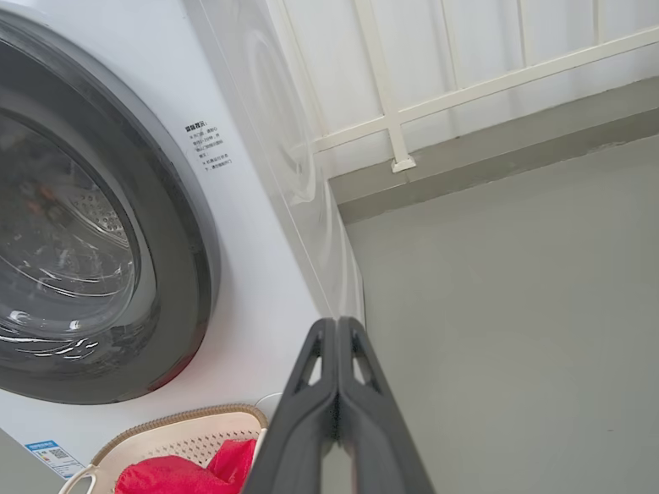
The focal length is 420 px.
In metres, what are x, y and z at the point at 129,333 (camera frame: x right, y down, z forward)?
(-0.261, 0.112, 0.522)

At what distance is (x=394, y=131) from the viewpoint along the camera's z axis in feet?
4.518

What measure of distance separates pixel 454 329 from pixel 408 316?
0.359ft

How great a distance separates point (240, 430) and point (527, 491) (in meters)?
0.404

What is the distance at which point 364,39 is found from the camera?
1.349 meters

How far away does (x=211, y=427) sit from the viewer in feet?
2.001

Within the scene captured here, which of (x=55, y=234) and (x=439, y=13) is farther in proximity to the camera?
(x=439, y=13)

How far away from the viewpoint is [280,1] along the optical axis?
1.312 m

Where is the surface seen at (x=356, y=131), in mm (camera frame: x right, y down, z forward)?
(83, -369, 1390)

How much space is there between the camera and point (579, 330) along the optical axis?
2.278ft

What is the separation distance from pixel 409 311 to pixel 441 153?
28.25 inches

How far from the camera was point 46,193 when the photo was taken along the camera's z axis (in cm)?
48.6

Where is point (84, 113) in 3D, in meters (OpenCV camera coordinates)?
(-0.217, -0.117, 0.373)

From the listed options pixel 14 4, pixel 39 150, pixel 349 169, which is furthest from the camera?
pixel 349 169

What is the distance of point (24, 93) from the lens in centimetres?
37.4

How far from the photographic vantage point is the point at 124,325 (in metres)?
0.527

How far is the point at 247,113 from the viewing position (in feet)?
1.519

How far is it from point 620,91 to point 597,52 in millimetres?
182

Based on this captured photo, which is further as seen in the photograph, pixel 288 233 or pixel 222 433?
pixel 222 433

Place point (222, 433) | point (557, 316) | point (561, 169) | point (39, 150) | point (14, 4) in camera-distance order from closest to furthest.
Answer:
point (14, 4) → point (39, 150) → point (222, 433) → point (557, 316) → point (561, 169)

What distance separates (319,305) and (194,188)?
21.0 centimetres

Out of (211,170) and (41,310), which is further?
(41,310)

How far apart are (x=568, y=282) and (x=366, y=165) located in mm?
864
